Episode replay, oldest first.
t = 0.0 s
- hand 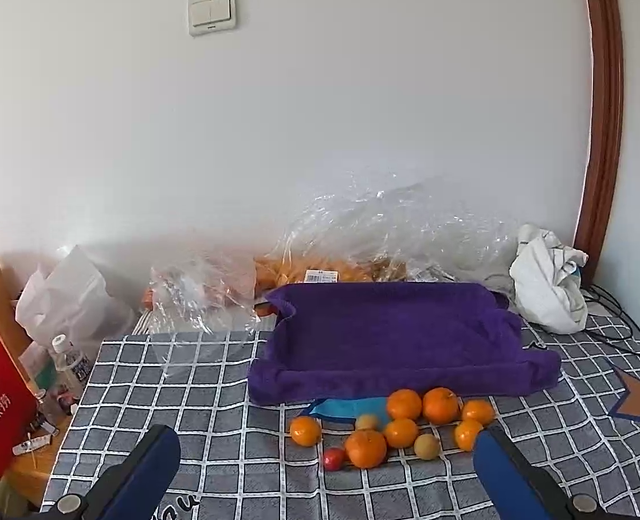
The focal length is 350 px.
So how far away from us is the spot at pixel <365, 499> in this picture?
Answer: The spot at pixel <365, 499> lies at roughly 10.5 inches from the camera.
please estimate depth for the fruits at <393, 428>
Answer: Along the camera's viewing axis, the fruits at <393, 428> is 12.5 inches out.
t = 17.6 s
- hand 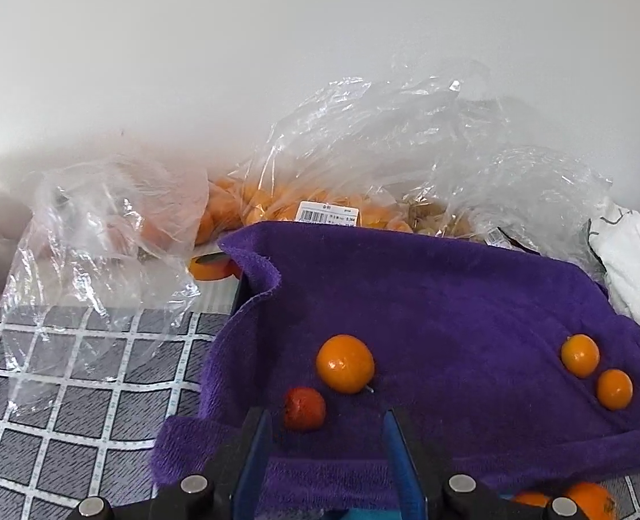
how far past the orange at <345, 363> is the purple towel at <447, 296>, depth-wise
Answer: Relative to the camera, the purple towel at <447, 296> is deeper than the orange at <345, 363> by 3.9 inches.
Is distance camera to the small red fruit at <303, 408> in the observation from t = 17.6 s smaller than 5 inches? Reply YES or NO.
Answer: NO.
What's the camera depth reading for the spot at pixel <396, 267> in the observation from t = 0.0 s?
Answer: The range from the camera to the spot at pixel <396, 267> in the observation from t = 0.0 s is 23.7 inches.
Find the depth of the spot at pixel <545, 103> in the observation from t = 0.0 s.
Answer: Along the camera's viewing axis, the spot at pixel <545, 103> in the observation from t = 0.0 s is 22.9 inches out.
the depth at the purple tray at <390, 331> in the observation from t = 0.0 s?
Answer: In camera coordinates, the purple tray at <390, 331> in the observation from t = 0.0 s has a depth of 19.5 inches.
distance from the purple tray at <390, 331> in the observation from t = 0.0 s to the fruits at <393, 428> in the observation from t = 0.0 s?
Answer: The fruits at <393, 428> in the observation from t = 0.0 s lies at a distance from the purple tray at <390, 331> in the observation from t = 0.0 s of about 7.5 inches.
